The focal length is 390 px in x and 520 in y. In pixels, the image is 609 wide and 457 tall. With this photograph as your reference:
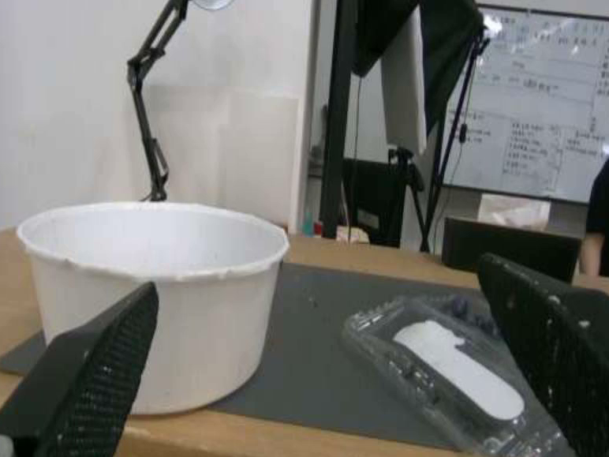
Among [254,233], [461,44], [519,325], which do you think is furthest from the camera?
[461,44]

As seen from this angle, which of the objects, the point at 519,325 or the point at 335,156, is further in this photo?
the point at 335,156

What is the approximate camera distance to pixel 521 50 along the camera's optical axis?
270.9 cm

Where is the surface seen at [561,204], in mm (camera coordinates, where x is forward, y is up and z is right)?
(2954, 130, 1914)

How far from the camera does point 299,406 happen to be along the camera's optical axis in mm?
309

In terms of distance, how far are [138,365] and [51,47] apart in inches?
40.02

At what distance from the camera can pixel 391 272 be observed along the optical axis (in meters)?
0.718

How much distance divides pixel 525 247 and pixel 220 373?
2.266ft

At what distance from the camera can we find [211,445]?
25.5 cm

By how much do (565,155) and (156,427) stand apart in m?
3.227

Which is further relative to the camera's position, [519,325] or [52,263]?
[52,263]

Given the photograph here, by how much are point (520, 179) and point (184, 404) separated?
306.8 cm

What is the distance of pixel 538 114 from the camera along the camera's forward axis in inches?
108.56

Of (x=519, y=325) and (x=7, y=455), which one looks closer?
(x=7, y=455)

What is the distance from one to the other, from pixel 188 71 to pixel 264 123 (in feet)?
0.684

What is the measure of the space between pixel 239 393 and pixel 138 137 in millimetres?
734

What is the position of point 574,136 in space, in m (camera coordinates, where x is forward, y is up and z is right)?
(2.772, 0.476, 1.879)

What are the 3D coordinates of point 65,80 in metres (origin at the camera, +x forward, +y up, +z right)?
(0.885, 0.266, -0.570)

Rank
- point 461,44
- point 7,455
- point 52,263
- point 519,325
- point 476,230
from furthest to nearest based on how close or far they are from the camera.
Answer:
point 461,44 > point 476,230 > point 52,263 > point 519,325 > point 7,455

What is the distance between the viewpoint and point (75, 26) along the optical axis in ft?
2.846

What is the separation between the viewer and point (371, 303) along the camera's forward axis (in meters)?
0.551

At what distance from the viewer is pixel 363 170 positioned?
9.564 feet

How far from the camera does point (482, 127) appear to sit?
9.151ft
